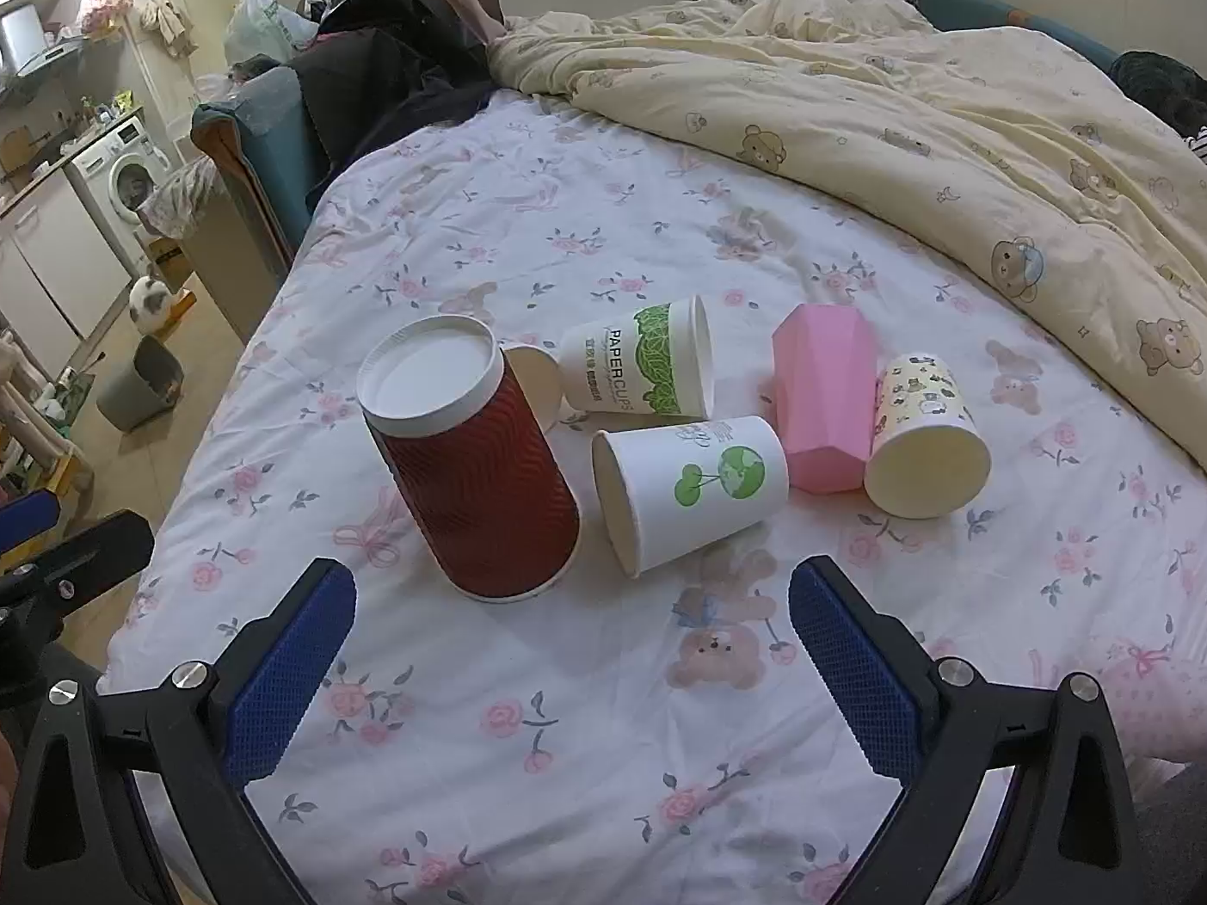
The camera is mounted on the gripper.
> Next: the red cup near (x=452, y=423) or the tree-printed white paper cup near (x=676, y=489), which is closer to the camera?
the red cup
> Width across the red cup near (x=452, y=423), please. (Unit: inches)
2.5 inches
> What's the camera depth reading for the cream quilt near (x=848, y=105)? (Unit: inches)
17.5 inches
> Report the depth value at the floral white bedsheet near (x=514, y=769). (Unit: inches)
7.6 inches
